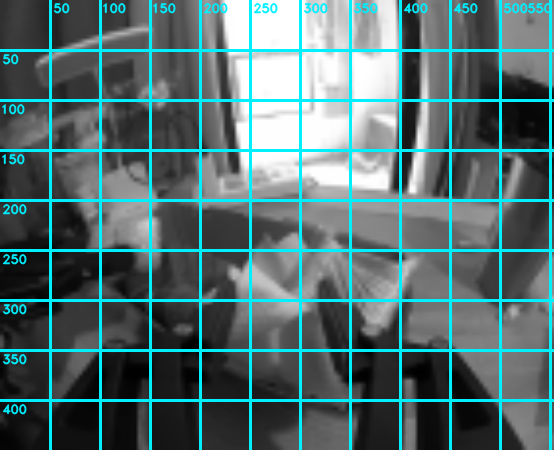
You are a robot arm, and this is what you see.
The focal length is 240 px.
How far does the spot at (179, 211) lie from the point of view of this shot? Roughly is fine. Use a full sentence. The spot at (179, 211) sits 27 cm from the camera.
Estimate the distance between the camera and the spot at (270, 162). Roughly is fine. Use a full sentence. The depth of the spot at (270, 162) is 232 cm.
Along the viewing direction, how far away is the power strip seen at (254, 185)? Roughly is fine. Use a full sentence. Relative to the camera, the power strip seen at (254, 185) sits at a depth of 38 cm.
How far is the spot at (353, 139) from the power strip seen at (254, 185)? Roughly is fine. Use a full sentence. distance from the spot at (353, 139) to the power strip seen at (254, 185) is roughly 228 cm
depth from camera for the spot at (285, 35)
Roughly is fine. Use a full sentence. From the viewpoint of this photo, the spot at (285, 35) is 147 cm away.
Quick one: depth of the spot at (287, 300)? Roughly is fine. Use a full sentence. The spot at (287, 300) has a depth from the camera of 14 cm.
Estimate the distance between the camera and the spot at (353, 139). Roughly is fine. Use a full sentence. Looking through the camera, the spot at (353, 139) is about 234 cm away.
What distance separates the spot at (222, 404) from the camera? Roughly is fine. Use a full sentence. The spot at (222, 404) appears at a camera distance of 15 cm.
